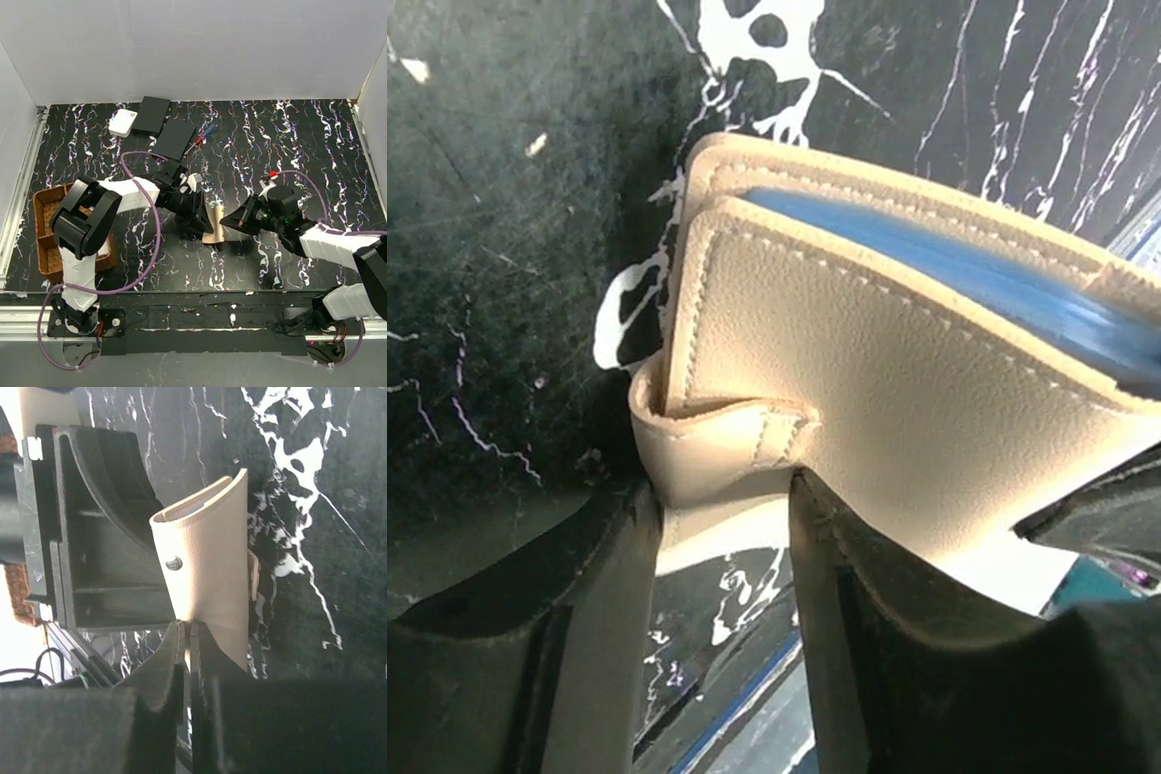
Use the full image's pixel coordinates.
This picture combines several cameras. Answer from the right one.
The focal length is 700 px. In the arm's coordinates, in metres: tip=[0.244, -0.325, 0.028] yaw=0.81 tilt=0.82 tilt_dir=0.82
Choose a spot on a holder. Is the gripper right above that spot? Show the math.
Holder: pixel (900, 363)
Where the gripper would land: (720, 476)
Offset right in the picture ≈ 0.006 m
Offset up in the picture ≈ 0.052 m
Picture right, in the arm's axes = (cos(yaw), sin(yaw)) = (cos(0.81), sin(0.81)) = (0.689, 0.724)
Picture up, in the arm's axes = (-sin(yaw), cos(yaw)) = (-0.724, 0.689)
Move = offset right × picture right + offset up × picture up = 0.006 × (0.689, 0.724) + 0.052 × (-0.724, 0.689) = (-0.034, 0.040) m
New position = tip + move = (0.244, -0.325) + (-0.034, 0.040) = (0.210, -0.285) m
Distance to move = √((-0.034)² + 0.040²) = 0.052 m
Lined up (within 0.02 m)? 0.052 ≥ 0.02, so no
